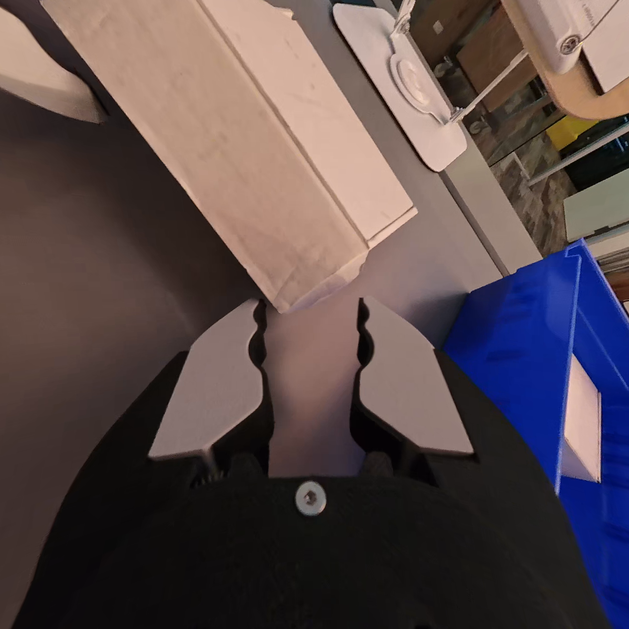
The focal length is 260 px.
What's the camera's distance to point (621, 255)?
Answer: 331.7 cm.
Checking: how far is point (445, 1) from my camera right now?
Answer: 213.0 cm.
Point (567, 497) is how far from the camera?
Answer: 25.5 cm.
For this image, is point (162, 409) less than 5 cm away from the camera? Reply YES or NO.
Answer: NO.
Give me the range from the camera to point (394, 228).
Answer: 15.1 cm.
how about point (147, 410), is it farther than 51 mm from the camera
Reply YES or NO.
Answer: YES.
